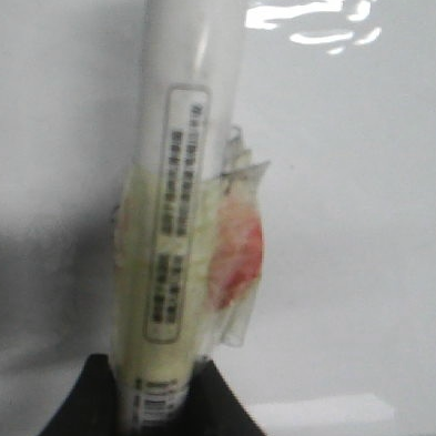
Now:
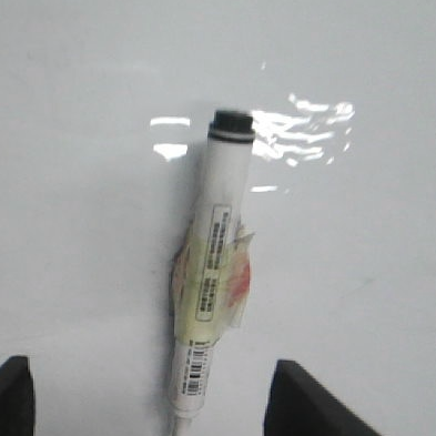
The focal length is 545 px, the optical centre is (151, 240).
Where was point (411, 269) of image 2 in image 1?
out of view
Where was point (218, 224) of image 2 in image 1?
[179, 134]
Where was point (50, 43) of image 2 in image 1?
out of view
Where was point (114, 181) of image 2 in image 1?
out of view
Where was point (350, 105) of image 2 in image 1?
out of view
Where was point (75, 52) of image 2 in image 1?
out of view
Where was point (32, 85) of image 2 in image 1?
out of view
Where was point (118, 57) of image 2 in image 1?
out of view
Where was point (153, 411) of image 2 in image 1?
out of view
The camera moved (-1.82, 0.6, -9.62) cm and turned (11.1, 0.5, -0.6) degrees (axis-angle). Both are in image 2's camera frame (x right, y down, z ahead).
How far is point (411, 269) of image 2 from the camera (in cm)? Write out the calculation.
In image 1: out of view, so can't triangulate
Estimated depth ≈ 22.4 cm
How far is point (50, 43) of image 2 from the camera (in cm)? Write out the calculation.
In image 1: out of view, so can't triangulate
Estimated depth ≈ 19.0 cm
